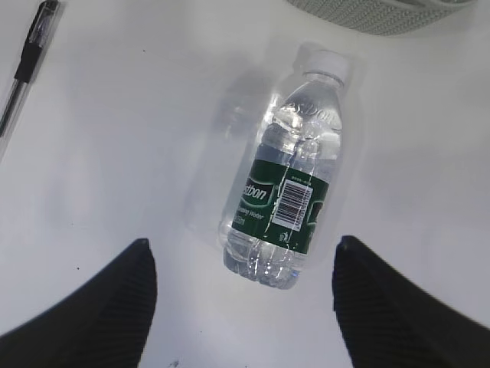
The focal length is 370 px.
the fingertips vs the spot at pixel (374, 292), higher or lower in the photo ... higher
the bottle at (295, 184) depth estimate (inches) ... 10.1
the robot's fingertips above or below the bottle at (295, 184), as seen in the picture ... below
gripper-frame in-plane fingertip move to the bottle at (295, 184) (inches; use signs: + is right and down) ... (+1.5, +1.7)
